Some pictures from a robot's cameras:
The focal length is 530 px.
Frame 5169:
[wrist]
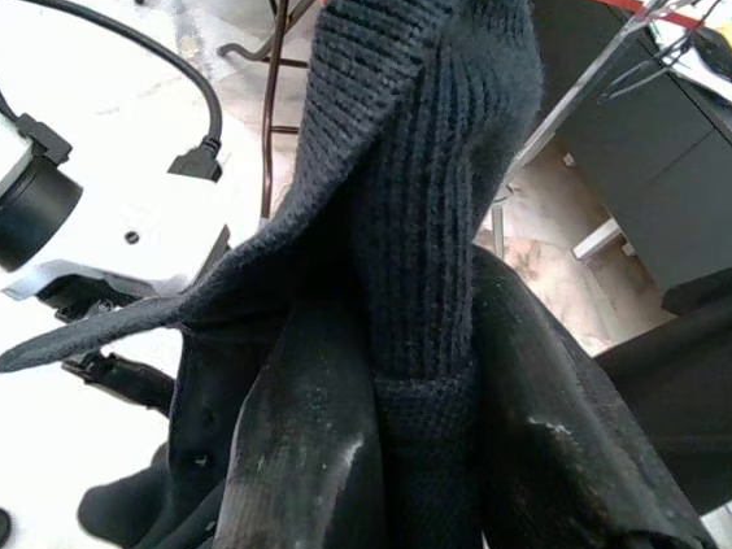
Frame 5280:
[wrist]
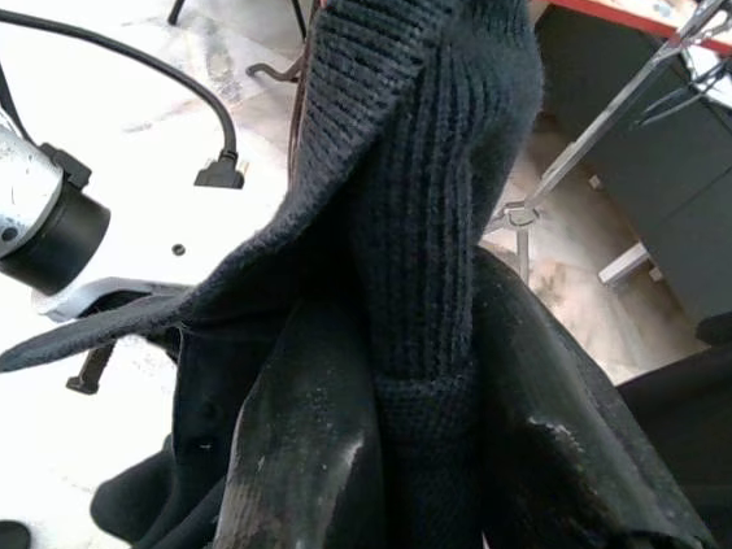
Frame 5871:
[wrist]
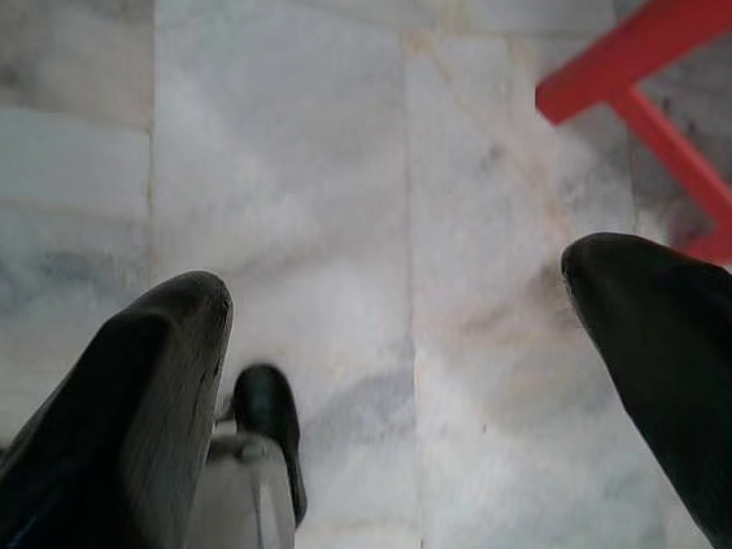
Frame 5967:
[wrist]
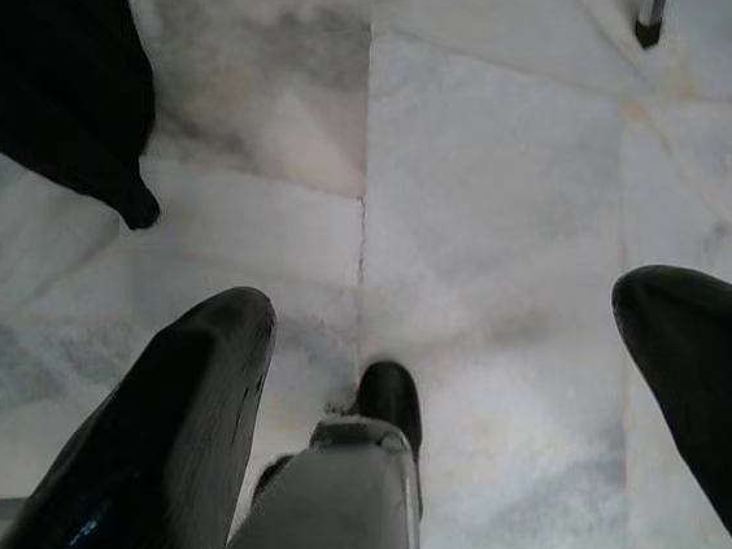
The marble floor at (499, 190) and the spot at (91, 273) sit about 20 inches from each other.
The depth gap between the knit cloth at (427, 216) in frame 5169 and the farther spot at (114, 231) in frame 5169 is 6 inches.
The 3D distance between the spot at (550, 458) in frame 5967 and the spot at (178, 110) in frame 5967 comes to 25 inches.
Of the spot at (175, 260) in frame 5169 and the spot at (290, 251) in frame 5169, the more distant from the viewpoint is the spot at (175, 260) in frame 5169.
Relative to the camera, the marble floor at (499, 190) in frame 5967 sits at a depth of 25 inches.
